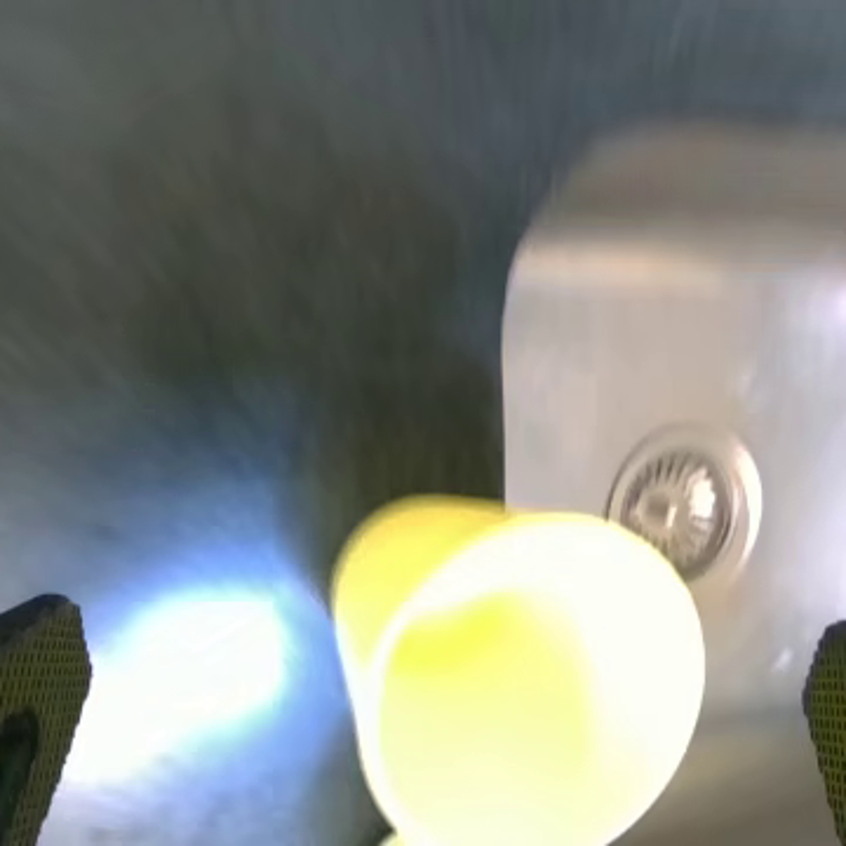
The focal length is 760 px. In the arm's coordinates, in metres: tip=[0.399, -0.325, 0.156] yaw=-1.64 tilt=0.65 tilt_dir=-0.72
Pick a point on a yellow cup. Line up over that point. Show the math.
Yellow cup: pixel (518, 685)
Where the gripper would land: (245, 560)
Gap right in the picture ≈ 0.067 m
Gap up in the picture ≈ -0.031 m
Picture right, in the arm's axes = (cos(yaw), sin(yaw)) = (cos(-1.64), sin(-1.64)) = (-0.069, -0.998)
Picture up, in the arm's axes = (-sin(yaw), cos(yaw)) = (0.998, -0.069)
Move = gap right * picture right + gap up * picture up = 0.067 * (-0.069, -0.998) + (-0.031) * (0.998, -0.069) = (-0.036, -0.065) m
Goal = tip + move = (0.399, -0.325) + (-0.036, -0.065) = (0.363, -0.390) m
Length of the move = sqrt((-0.036)^2 + (-0.065)^2) = 0.074 m
Already lined up (within 0.02 m)? 0.074 >= 0.02, so no
